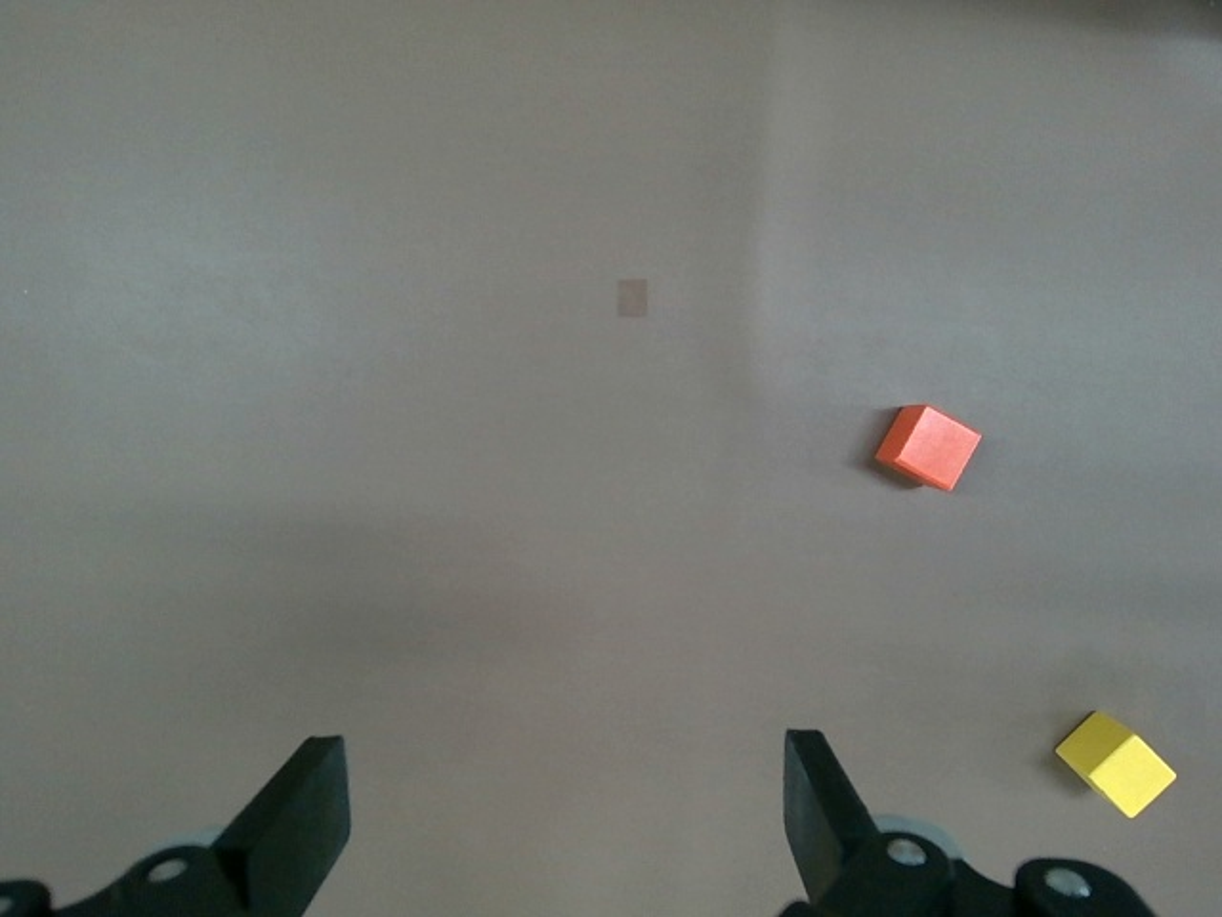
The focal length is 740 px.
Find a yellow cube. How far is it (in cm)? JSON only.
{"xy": [1117, 765], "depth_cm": 56.3}
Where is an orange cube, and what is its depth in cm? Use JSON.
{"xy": [928, 444], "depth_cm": 55.3}
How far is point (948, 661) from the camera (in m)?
0.606
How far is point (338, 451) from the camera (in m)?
0.595
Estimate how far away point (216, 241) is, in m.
0.583
